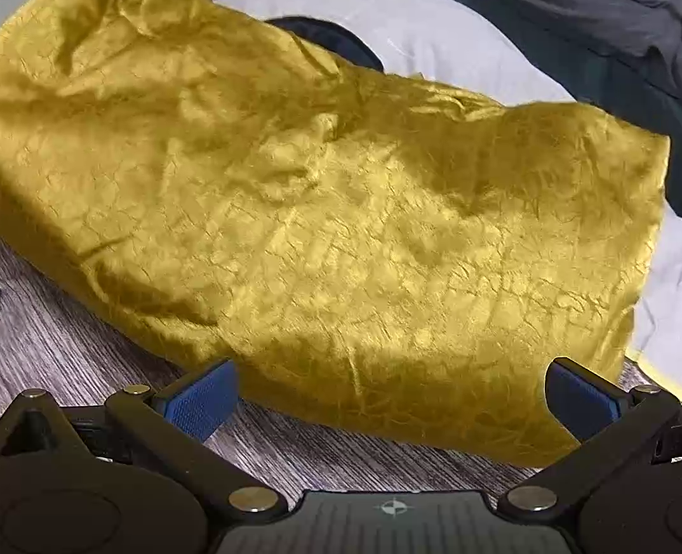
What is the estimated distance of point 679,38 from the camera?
22.71 inches

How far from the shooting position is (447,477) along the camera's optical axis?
0.960ft

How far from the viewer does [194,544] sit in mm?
50

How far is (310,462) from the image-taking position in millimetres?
310

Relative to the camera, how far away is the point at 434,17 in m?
0.486

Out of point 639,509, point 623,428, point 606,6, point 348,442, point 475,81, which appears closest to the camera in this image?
point 639,509

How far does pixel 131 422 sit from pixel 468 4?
3.667 feet

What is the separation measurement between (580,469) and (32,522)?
0.256ft

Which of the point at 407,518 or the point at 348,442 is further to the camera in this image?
the point at 348,442

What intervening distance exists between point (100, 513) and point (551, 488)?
0.062 metres

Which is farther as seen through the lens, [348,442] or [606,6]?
[606,6]

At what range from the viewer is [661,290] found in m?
0.351

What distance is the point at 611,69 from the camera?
0.684m

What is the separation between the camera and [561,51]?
0.775m

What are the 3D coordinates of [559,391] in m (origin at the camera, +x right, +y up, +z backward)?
(0.057, -0.031, -0.116)

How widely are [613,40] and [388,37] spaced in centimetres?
48.3

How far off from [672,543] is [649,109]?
32.37 inches

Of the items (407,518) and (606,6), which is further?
(606,6)

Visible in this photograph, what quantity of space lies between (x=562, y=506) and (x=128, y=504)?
0.191ft

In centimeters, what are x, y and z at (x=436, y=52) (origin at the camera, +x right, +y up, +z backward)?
(9.6, 23.3, -45.5)

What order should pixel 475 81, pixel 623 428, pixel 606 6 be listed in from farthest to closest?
pixel 606 6 > pixel 475 81 > pixel 623 428

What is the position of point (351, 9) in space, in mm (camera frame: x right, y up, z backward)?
(6, 295, -473)

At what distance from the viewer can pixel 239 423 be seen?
1.058 ft
